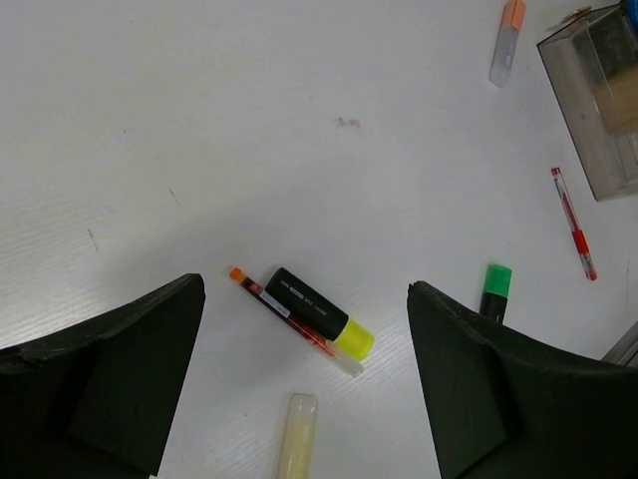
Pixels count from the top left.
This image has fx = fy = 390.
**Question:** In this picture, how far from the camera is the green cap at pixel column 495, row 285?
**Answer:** The camera sees the green cap at pixel column 495, row 285 at a depth of 410 mm.

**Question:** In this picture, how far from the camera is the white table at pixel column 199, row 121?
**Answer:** The camera sees the white table at pixel column 199, row 121 at a depth of 316 mm.

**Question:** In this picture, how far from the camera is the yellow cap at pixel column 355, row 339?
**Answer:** The camera sees the yellow cap at pixel column 355, row 339 at a depth of 335 mm.

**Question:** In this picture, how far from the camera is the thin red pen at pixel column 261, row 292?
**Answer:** The camera sees the thin red pen at pixel column 261, row 292 at a depth of 314 mm.

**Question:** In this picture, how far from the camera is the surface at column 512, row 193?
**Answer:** The camera sees the surface at column 512, row 193 at a depth of 455 mm.

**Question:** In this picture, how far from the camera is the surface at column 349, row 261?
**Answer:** The camera sees the surface at column 349, row 261 at a depth of 358 mm.

